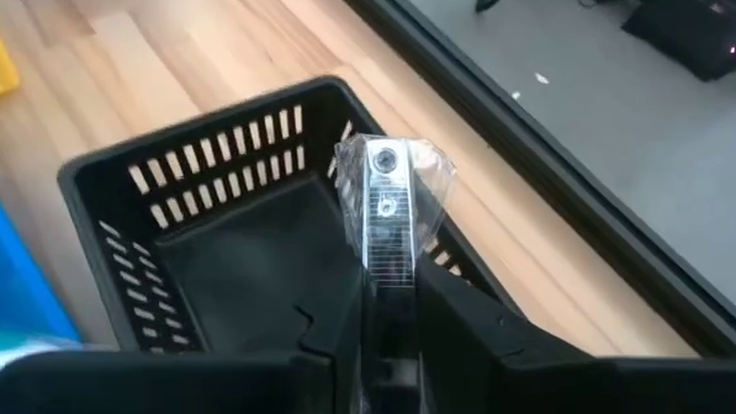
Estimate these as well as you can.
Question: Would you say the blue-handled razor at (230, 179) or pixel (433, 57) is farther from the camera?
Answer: Not found

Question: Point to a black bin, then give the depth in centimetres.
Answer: (212, 276), 17 cm

